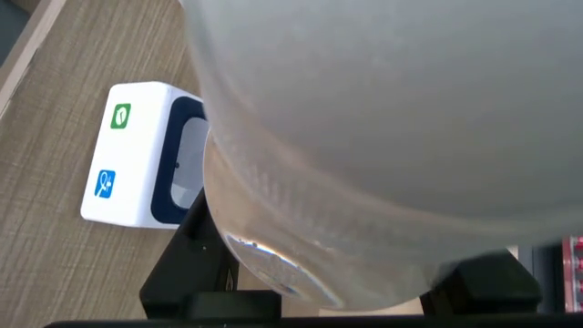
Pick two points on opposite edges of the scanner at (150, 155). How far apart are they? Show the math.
Actual size ≈ 8.7 cm
Edges: (133, 227), (168, 85)
Size in pixels = √((168 − 133)² + (227 − 85)²) = 146 px
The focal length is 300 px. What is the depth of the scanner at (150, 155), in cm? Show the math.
Depth = focal length × actual size / size in pixels = 300 × 8.7 / 146 = 17.9 cm
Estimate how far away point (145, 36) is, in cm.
22.1
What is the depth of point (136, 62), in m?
0.22
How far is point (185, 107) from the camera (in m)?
0.19
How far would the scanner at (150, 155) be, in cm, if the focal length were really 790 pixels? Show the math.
Depth = focal length × actual size / size in pixels = 790 × 8.7 / 146 = 47.1 cm
